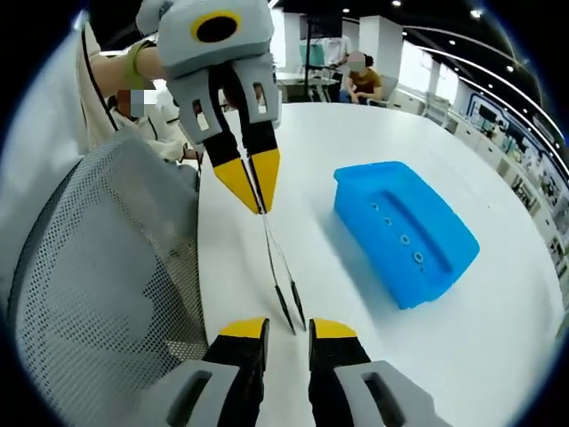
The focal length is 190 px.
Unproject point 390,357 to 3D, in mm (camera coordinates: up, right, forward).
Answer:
(-114, 91, 118)

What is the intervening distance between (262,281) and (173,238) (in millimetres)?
158

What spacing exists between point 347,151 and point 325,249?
237mm

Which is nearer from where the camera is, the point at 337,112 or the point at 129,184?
the point at 129,184

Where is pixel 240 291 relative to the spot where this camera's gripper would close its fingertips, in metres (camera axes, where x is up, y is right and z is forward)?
(0.002, -0.047, 0.040)

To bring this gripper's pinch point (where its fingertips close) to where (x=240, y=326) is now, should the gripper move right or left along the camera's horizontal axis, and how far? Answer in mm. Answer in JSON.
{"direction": "left", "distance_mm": 28}

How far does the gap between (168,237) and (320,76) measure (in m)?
2.353

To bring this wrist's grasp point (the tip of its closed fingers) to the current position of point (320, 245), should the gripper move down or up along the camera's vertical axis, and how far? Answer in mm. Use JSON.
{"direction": "up", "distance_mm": 43}

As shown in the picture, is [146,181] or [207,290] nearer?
[207,290]

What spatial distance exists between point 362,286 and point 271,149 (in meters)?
0.146

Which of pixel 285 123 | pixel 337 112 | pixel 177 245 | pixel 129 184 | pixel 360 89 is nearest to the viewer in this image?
pixel 129 184

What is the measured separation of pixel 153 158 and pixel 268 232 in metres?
0.181

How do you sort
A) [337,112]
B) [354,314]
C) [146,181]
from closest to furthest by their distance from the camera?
1. [354,314]
2. [146,181]
3. [337,112]

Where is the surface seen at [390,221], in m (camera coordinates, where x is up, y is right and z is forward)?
(0.008, 0.132, 0.213)

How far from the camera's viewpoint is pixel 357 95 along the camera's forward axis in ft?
5.015

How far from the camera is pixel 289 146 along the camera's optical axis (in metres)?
0.346

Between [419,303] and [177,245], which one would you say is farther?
[177,245]

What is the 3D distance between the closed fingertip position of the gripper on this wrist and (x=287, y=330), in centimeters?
3.0

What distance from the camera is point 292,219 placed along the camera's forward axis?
0.726 ft

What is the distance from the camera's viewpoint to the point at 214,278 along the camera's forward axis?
0.172m

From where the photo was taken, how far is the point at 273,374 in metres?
0.117

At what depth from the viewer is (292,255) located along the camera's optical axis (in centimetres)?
18.9

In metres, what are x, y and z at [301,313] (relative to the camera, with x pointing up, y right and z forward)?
(-0.074, 0.013, 0.151)

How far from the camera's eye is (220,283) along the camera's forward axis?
17.0 centimetres

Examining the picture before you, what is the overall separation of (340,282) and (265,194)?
107 mm

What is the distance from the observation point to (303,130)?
15.94 inches

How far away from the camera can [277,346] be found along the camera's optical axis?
0.436 feet
